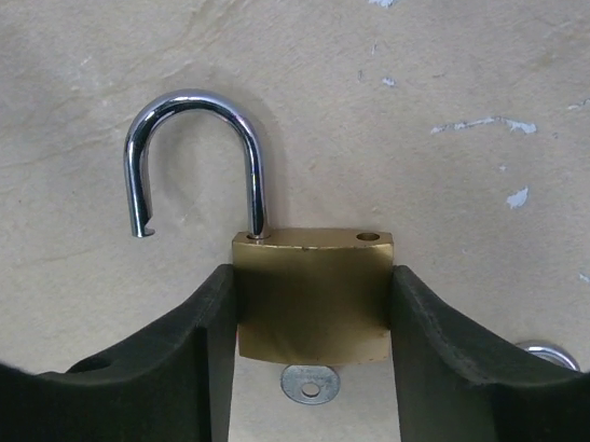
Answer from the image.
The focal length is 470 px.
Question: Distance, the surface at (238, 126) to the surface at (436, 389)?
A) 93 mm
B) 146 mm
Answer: A)

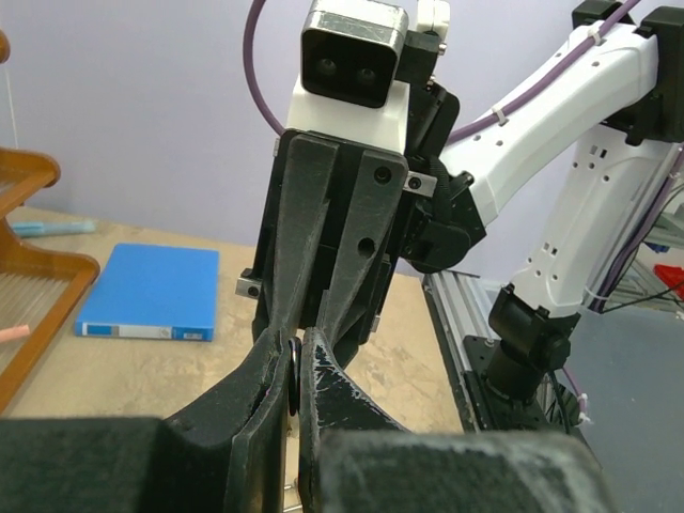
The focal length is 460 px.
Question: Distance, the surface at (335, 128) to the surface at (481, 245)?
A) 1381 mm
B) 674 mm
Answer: B)

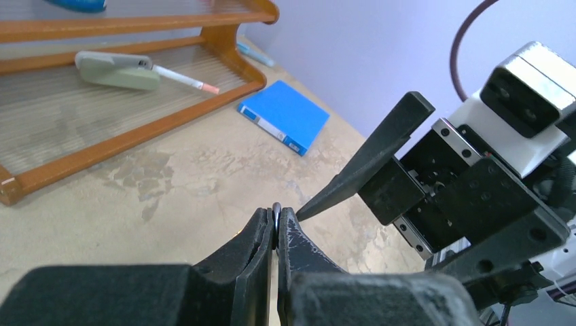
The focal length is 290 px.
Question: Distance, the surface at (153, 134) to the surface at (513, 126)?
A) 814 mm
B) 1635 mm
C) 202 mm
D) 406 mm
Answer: D)

